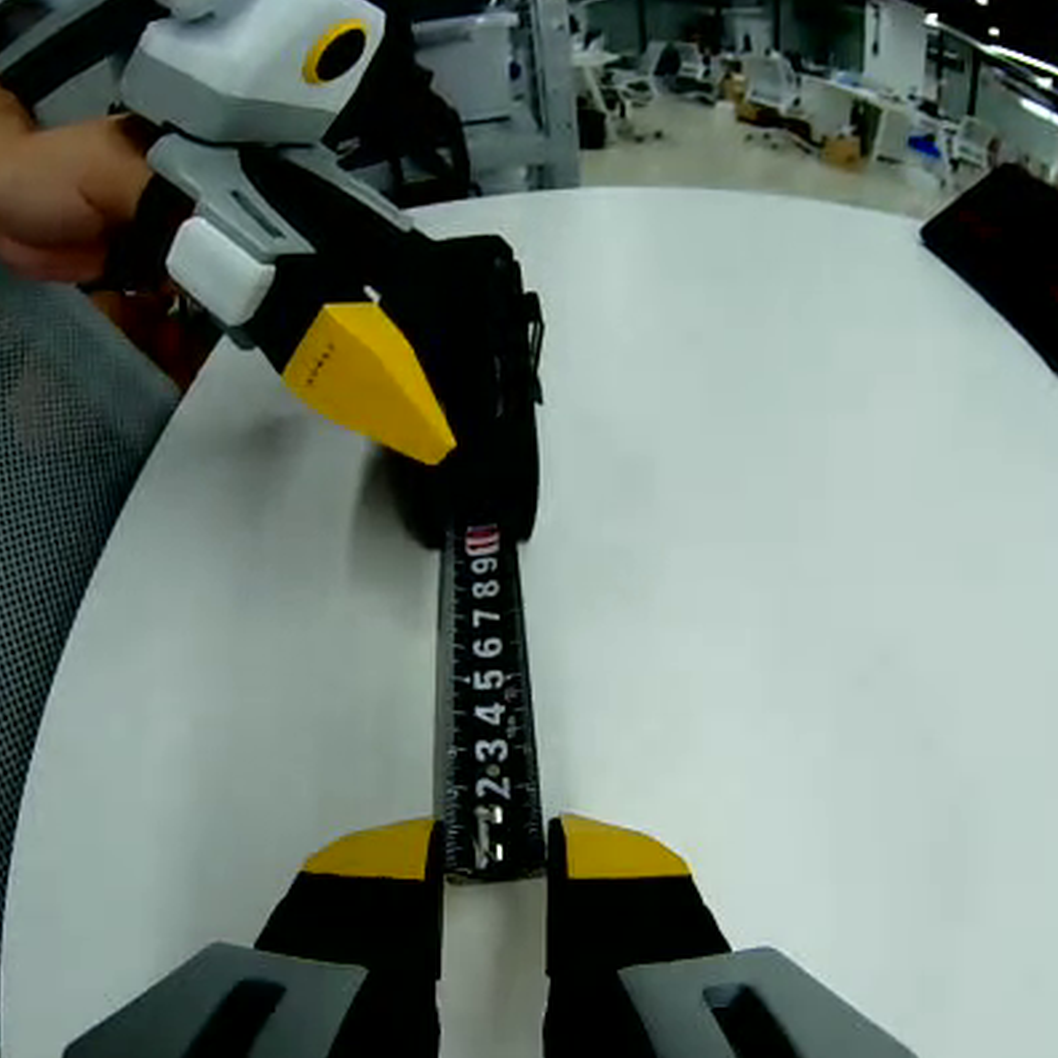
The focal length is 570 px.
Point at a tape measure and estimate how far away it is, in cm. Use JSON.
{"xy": [492, 800], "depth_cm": 11.6}
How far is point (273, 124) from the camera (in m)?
0.15
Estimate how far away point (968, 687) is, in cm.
12.6
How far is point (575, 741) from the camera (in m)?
0.14
